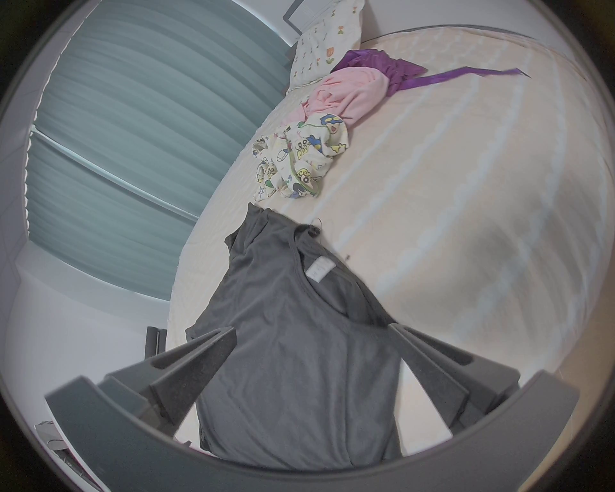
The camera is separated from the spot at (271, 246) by 28 centimeters.
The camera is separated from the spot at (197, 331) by 41 centimeters.
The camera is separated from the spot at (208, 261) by 56 centimeters.
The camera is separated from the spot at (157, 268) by 163 centimeters.
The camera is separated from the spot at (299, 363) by 17 centimeters.
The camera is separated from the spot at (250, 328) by 25 centimeters.
